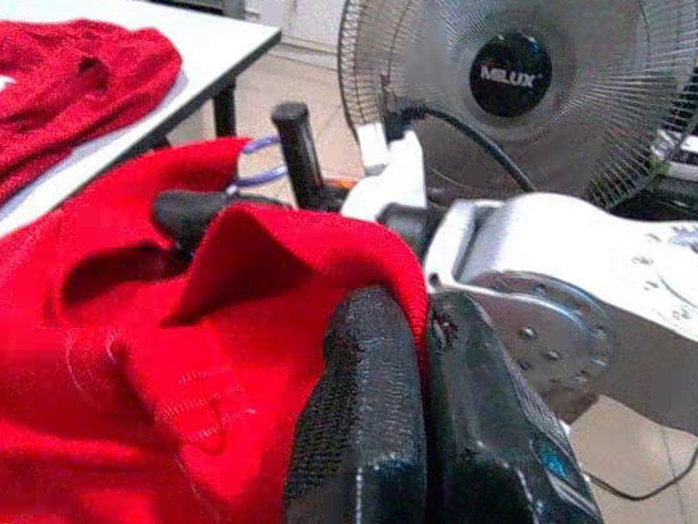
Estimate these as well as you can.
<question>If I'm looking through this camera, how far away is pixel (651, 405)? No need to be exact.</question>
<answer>17cm.</answer>
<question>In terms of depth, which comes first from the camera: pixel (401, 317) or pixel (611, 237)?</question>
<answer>Pixel (401, 317).</answer>
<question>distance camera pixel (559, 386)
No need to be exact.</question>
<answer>19cm.</answer>
